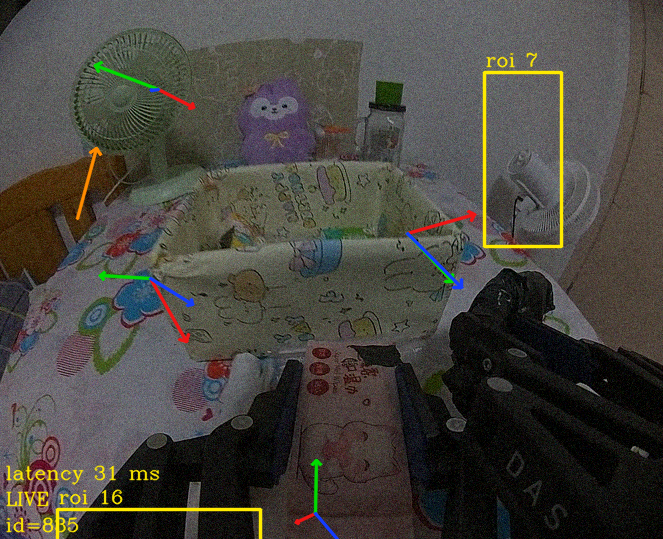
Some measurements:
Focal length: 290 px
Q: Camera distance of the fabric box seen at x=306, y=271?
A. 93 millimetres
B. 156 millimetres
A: B. 156 millimetres
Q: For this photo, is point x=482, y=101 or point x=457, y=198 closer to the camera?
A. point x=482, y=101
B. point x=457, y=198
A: B. point x=457, y=198
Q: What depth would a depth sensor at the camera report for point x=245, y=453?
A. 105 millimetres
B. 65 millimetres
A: B. 65 millimetres
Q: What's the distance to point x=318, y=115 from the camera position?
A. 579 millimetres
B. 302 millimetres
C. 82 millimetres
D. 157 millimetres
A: A. 579 millimetres
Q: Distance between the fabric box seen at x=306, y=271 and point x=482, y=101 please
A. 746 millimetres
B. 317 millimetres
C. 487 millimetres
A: A. 746 millimetres
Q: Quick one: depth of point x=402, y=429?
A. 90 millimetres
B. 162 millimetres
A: A. 90 millimetres
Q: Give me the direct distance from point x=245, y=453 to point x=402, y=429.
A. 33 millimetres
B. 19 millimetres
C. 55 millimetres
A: C. 55 millimetres
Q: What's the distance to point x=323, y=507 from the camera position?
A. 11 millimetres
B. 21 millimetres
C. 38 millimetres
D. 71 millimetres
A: D. 71 millimetres
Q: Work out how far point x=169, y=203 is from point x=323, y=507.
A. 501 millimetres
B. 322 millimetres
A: A. 501 millimetres
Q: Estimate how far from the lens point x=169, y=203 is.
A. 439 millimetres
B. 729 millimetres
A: A. 439 millimetres
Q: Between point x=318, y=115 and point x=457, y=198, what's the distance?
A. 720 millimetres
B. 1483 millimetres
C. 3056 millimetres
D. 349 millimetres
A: D. 349 millimetres
